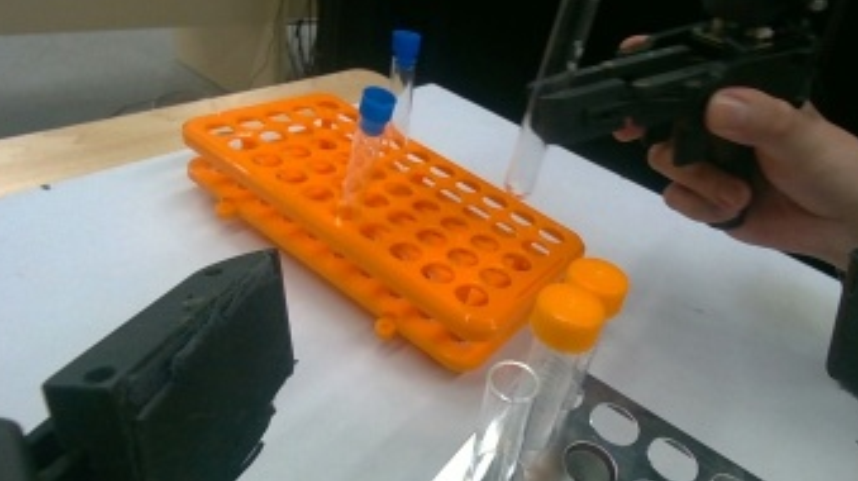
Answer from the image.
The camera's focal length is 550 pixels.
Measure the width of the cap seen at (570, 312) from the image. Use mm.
20 mm
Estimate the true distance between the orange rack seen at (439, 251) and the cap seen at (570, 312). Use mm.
154 mm
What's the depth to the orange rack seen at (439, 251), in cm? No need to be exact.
30 cm
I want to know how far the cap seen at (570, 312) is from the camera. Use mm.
160 mm
